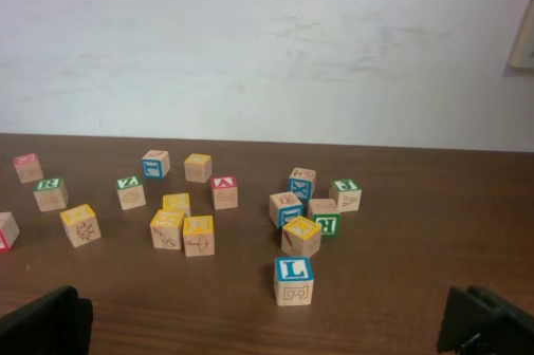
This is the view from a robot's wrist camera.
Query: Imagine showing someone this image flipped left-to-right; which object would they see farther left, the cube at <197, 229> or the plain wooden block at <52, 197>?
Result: The cube.
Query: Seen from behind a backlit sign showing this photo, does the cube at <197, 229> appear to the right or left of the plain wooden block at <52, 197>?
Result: Left.
